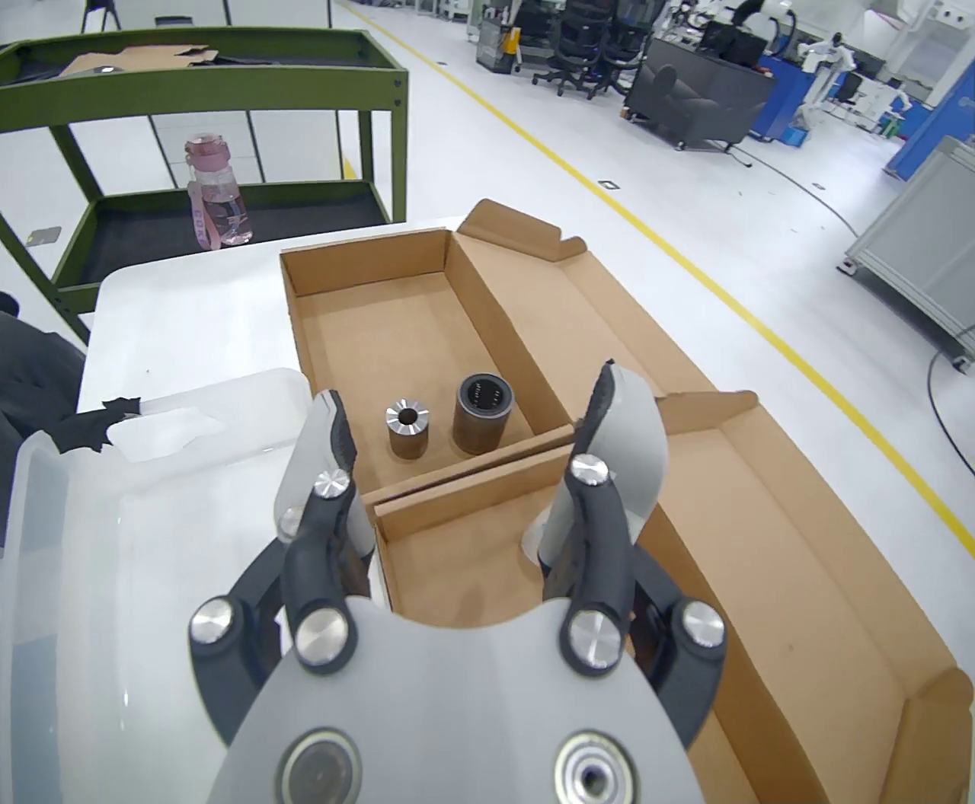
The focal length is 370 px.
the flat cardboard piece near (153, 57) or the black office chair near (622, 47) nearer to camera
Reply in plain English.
Pretty sure it's the flat cardboard piece.
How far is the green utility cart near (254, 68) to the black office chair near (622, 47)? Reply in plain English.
Looks like 427.9cm.
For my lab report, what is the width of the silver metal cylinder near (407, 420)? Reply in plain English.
I'd say 3.5cm.
